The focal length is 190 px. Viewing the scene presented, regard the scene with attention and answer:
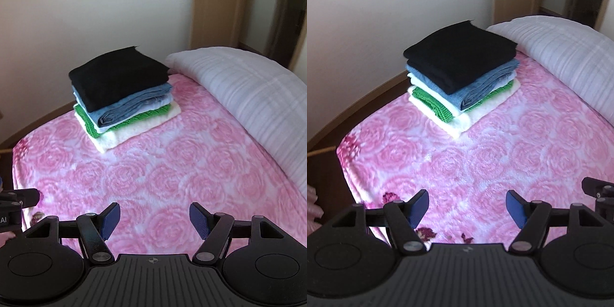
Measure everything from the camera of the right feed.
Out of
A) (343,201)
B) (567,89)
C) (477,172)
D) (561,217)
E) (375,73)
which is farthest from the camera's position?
(375,73)

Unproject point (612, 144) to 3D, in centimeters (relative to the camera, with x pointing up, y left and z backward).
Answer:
(2.7, -50.9, -47.6)

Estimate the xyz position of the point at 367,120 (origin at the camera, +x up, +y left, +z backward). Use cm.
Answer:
(10.6, 31.1, -56.4)

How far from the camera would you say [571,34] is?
59.1cm

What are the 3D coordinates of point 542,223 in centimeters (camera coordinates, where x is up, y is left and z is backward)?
(-3.2, -3.7, -7.6)

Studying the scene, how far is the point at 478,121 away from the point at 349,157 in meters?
0.40

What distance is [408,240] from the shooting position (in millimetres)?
66

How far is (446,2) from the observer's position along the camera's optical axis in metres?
1.11

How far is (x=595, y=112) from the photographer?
54.4cm

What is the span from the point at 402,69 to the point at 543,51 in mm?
1157

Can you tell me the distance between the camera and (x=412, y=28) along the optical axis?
114.3 centimetres

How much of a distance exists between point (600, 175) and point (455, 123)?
1.481 ft

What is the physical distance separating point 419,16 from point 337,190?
1.34 metres

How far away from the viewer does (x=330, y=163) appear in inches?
42.85

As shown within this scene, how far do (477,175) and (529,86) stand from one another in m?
0.38

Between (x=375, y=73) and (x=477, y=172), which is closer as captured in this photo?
(x=477, y=172)

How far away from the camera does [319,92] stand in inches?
39.11

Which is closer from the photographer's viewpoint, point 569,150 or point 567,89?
point 569,150

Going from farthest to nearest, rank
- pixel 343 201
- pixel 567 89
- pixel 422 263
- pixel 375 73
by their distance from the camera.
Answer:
pixel 375 73 → pixel 343 201 → pixel 567 89 → pixel 422 263

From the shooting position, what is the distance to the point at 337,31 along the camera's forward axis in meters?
0.80

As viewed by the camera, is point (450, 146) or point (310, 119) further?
point (310, 119)

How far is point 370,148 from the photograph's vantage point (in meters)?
0.51

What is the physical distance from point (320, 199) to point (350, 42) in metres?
1.05
